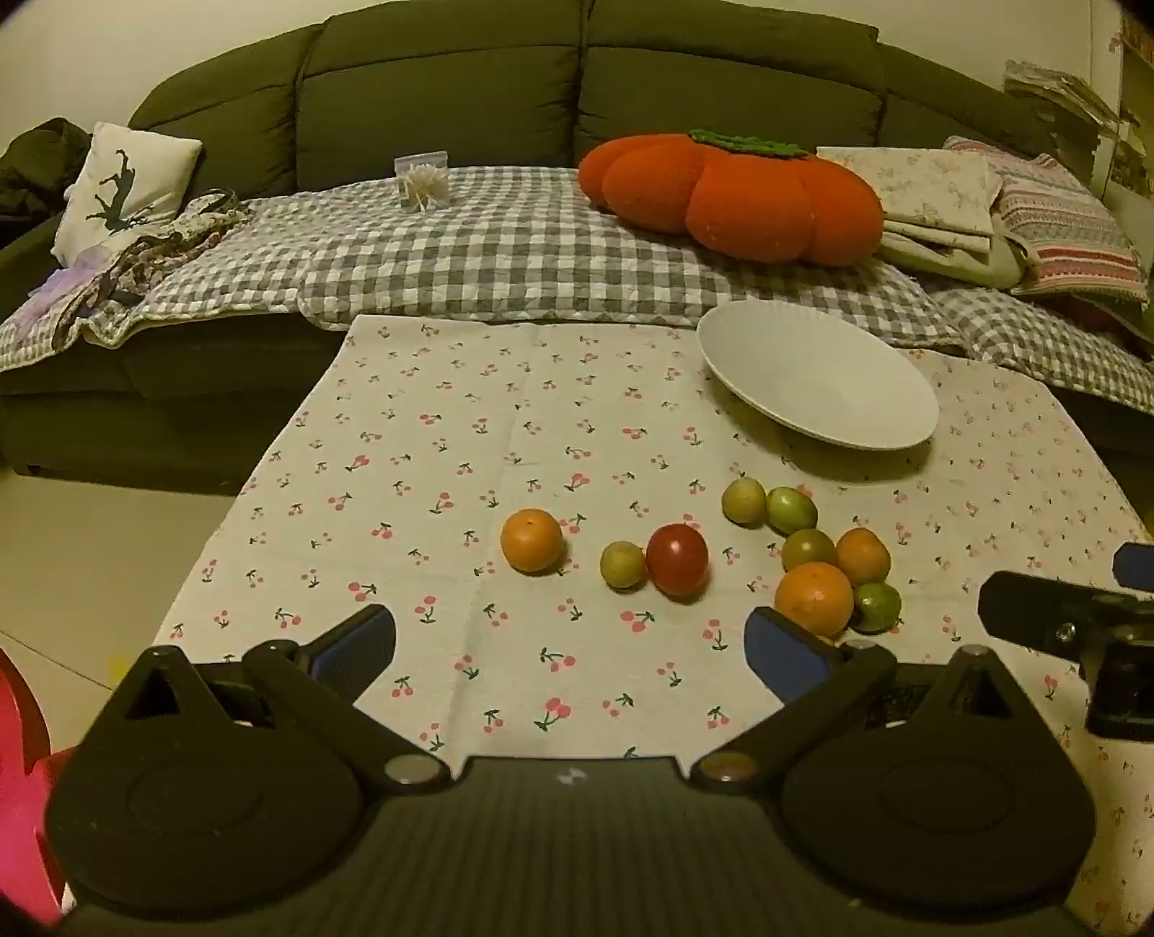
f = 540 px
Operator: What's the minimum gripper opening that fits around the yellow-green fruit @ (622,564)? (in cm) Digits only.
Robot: 2.4
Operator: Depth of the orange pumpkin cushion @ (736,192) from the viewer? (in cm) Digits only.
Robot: 43.8
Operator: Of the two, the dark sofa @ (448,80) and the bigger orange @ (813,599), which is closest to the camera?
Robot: bigger orange
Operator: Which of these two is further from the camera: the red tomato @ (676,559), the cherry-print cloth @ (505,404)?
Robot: cherry-print cloth
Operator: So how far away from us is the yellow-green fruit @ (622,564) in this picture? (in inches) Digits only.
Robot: 10.8
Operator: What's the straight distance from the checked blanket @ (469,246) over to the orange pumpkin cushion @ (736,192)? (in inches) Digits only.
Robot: 10.5
